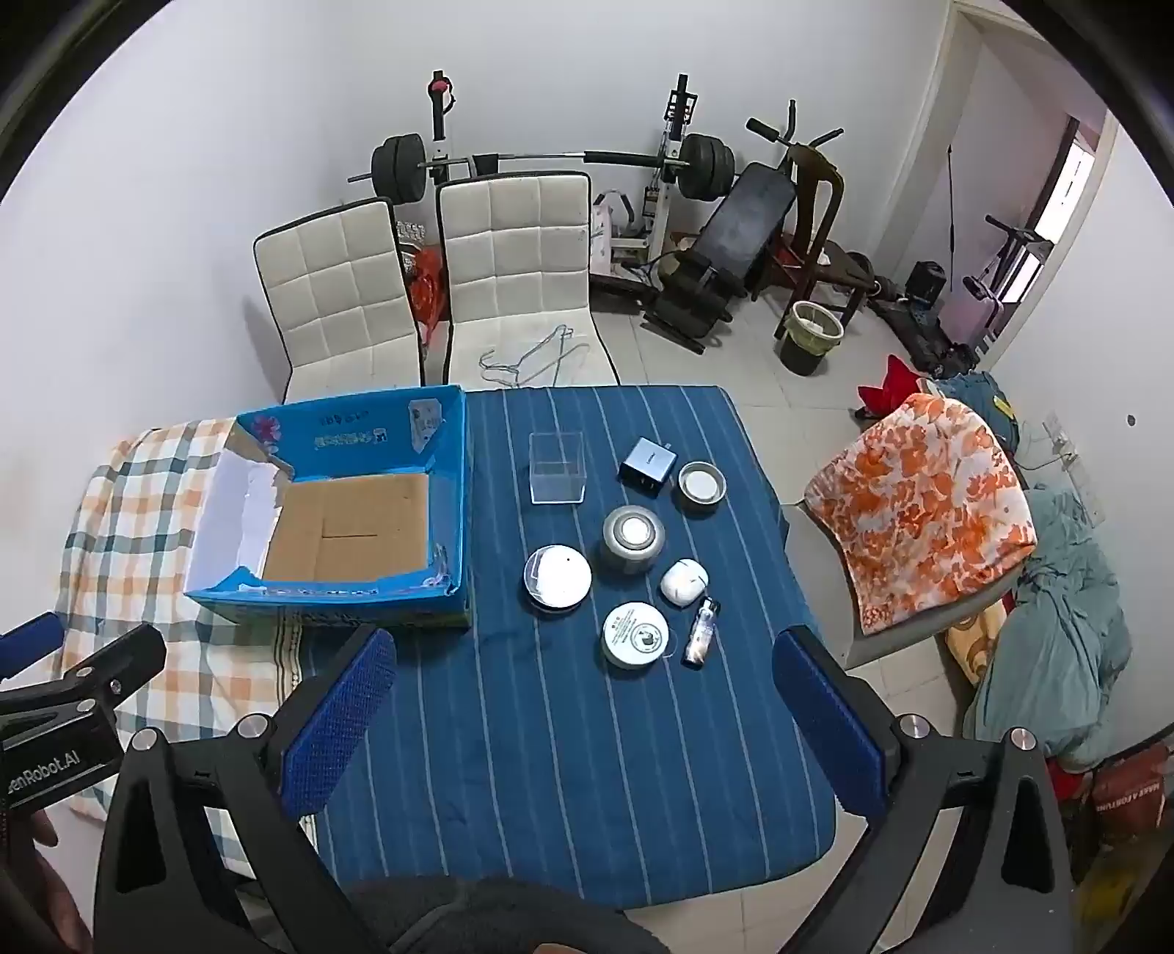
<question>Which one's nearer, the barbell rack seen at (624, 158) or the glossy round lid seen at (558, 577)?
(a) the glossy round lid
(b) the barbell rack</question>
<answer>a</answer>
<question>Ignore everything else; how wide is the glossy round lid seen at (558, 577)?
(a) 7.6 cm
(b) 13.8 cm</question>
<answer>a</answer>
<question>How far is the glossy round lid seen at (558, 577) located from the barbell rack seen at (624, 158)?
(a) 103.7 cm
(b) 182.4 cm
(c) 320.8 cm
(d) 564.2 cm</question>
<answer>b</answer>
